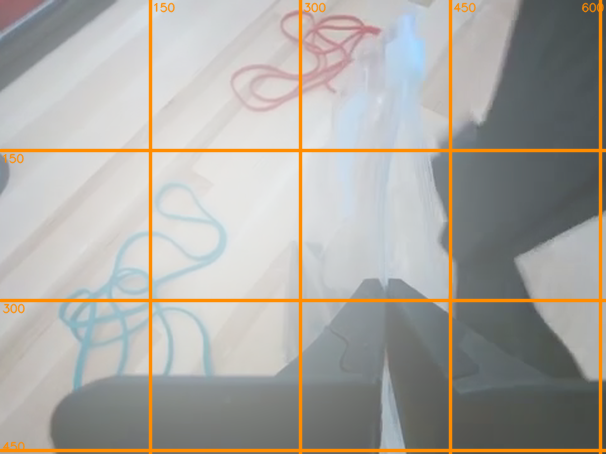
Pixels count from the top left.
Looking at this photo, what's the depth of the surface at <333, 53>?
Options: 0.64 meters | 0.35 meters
0.35 meters
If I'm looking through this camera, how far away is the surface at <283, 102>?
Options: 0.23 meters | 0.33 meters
0.33 meters
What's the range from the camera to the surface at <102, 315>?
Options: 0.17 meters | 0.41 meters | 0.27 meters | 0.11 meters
0.27 meters
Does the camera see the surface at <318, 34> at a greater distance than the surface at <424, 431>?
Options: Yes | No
Yes
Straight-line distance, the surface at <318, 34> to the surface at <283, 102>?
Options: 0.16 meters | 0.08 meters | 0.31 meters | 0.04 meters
0.08 meters
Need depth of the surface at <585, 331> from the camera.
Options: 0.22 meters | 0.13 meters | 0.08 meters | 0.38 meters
0.22 meters
